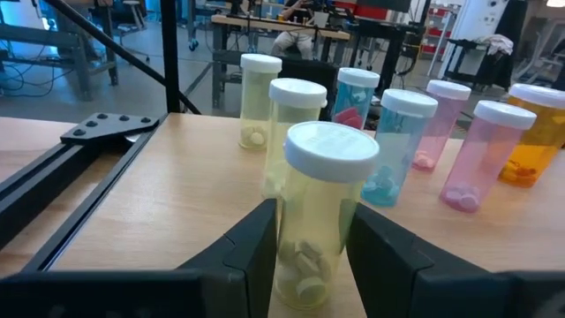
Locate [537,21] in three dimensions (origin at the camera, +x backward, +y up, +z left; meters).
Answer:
(-4.435, 2.187, -3.942)

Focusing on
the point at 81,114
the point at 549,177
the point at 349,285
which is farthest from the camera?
the point at 81,114

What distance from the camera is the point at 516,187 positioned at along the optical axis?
207 millimetres

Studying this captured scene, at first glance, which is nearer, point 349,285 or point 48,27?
point 349,285

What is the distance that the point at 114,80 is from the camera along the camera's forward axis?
3001mm

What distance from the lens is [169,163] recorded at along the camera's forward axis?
0.177m

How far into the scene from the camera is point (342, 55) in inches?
109.23

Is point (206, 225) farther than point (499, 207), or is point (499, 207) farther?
point (499, 207)

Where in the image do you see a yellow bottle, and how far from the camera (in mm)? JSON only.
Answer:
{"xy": [319, 220], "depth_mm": 89}

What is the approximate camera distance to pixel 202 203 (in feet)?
0.489

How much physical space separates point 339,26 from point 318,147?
10.108 feet

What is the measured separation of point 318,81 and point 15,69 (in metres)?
2.855

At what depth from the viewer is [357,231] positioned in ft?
0.291

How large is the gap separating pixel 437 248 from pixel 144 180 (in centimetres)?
14.7

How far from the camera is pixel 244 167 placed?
0.186 metres

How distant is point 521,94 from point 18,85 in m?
3.544

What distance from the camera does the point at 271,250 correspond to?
8.7 centimetres

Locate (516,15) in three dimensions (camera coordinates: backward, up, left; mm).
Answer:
(-4539, 2341, -3716)

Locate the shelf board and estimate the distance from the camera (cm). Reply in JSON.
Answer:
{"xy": [159, 203], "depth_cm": 14.4}
